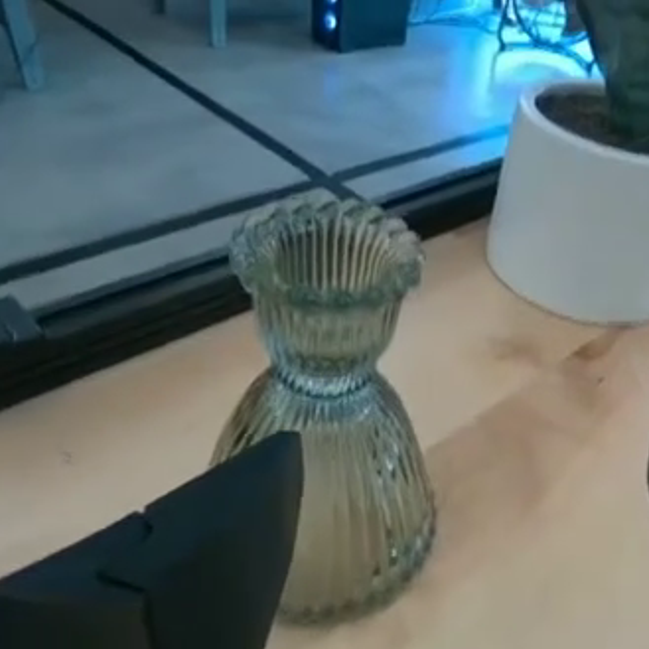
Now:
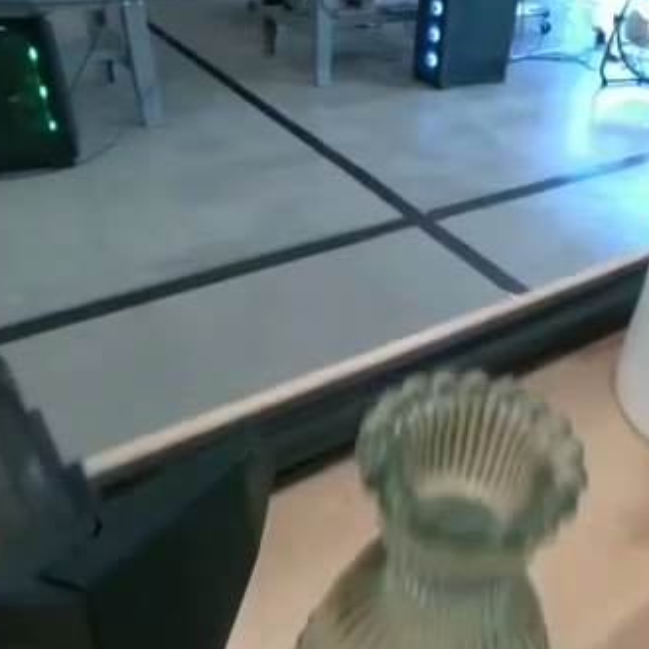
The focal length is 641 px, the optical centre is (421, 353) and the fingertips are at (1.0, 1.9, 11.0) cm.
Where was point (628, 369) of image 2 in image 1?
[494, 236]
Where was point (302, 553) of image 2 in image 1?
[197, 399]
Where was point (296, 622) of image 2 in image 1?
[205, 453]
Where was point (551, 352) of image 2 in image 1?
[431, 231]
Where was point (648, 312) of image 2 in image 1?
[507, 181]
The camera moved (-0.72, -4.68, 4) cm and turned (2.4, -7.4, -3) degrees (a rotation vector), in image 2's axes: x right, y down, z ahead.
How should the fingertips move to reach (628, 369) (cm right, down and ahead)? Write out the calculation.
Same point in image 1: (494, 236)
Lens distortion: small
With the camera's turn undone = (494, 236) rotated by (-2.4, 7.4, 3) degrees = (584, 267)
Disparity in y = 267 − 369 = -102 px
Pixels from centre = 267 − 353 = -86 px
Depth = (focal length × move down − pixels from centre × move ahead) / disparity = (641 × (-4.68) − (-86) × 4) / (-102) = (-2999.88 − (-344)) / (-102) = -2655.88 / (-102) = 26.0 cm
Right of the camera = (x − centre x) × depth / focal length = (628 − 421) × 26.0 / 641 = 8.4 cm
Down from the camera = (y − centre y) × depth / focal length = (369 − 353) × 26.0 / 641 = 0.6 cm
From the fingertips = (right, down, depth) − fingertips = (8.4, 0.6, 26.0) − (1.0, 1.9, 11.0) = (7.4, -1.3, 15.0) cm
If I closed now, would that point be between the fingertips? no
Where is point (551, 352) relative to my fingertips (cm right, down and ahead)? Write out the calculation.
Same point in image 1: (431, 231)
Lens distortion: small
With the camera's turn undone = (431, 231) rotated by (-2.4, 7.4, 3) degrees = (520, 260)
Disparity in y = 260 − 352 = -92 px
Pixels from centre = 260 − 353 = -93 px
Depth = (focal length × move down − pixels from centre × move ahead) / disparity = (641 × (-4.68) − (-93) × 4) / (-92) = (-2999.88 − (-372)) / (-92) = -2627.88 / (-92) = 28.6 cm
Right of the camera = (x − centre x) × depth / focal length = (551 − 421) × 28.6 / 641 = 5.8 cm
Down from the camera = (y − centre y) × depth / focal length = (352 − 353) × 28.6 / 641 = 0.0 cm
From the fingertips = (right, down, depth) − fingertips = (5.8, 0.0, 28.6) − (1.0, 1.9, 11.0) = (4.8, -1.9, 17.6) cm
If I closed now, would that point be between the fingertips? no
